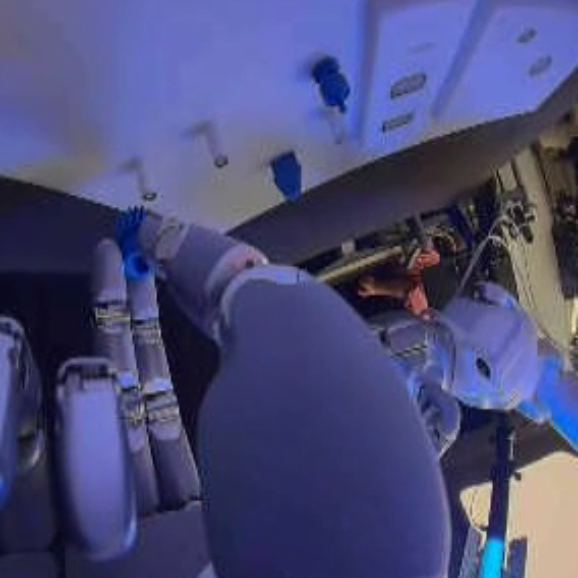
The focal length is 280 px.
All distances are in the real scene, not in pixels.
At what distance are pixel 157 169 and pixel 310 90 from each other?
0.09m

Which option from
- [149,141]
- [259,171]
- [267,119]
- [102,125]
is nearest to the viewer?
[102,125]

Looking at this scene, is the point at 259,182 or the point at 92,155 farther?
the point at 259,182

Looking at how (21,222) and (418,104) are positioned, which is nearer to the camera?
(21,222)

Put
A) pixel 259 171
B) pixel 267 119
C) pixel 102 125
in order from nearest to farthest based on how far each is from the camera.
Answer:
1. pixel 102 125
2. pixel 267 119
3. pixel 259 171

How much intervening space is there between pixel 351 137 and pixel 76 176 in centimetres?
18.3

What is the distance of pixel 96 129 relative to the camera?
0.09 meters

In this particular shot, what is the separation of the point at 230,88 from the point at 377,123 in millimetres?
109

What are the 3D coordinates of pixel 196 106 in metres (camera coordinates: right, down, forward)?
(-0.038, -0.070, 0.117)

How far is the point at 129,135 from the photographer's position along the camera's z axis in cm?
10.9

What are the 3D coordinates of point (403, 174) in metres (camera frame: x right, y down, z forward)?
(0.140, -0.110, 0.319)

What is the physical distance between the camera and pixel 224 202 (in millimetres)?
224

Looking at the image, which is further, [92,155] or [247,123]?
[247,123]

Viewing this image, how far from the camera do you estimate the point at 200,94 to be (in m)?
0.11

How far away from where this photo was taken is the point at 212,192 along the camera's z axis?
0.655 ft

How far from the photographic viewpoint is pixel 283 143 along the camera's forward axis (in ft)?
0.59

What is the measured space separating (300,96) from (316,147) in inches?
2.35

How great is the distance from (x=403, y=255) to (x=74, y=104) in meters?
1.62

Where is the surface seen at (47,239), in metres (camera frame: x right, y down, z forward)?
(-0.165, -0.037, 0.144)

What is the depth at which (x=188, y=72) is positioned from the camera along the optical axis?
9.7cm

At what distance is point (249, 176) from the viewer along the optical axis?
0.665 ft

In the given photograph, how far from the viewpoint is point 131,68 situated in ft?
0.26

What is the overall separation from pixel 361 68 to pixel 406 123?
0.07 m
